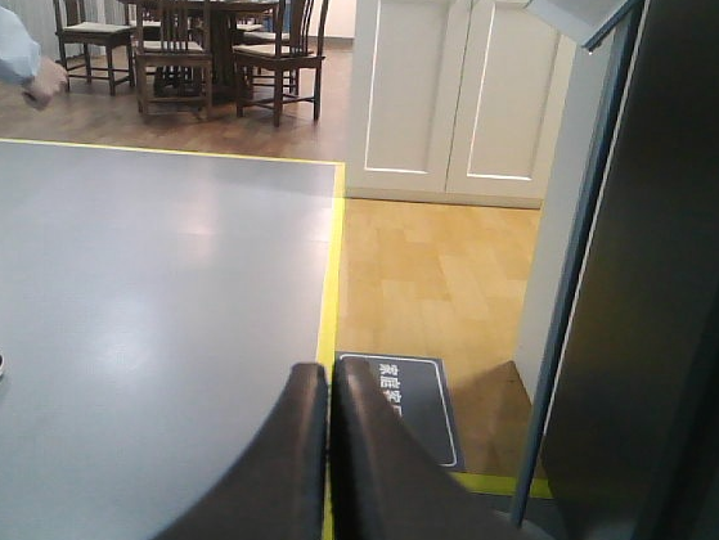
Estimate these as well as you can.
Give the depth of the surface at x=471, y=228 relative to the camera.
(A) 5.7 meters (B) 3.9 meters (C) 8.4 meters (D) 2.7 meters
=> (D) 2.7 meters
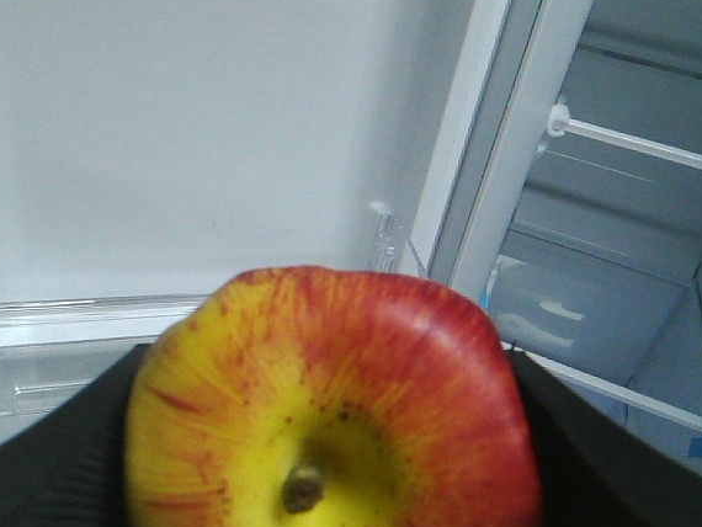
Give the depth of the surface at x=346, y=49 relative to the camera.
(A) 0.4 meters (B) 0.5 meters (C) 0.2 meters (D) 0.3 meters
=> (A) 0.4 meters
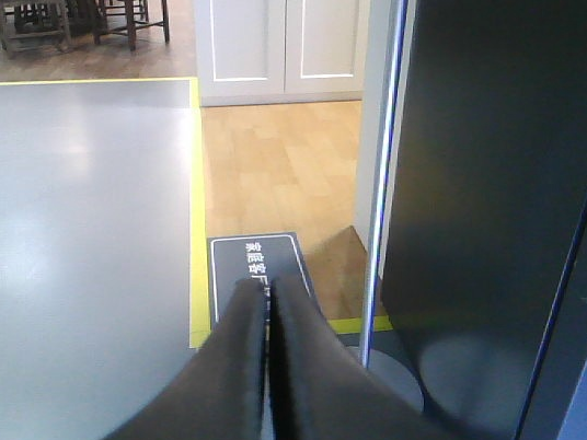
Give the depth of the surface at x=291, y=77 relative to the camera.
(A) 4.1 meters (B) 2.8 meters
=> (B) 2.8 meters
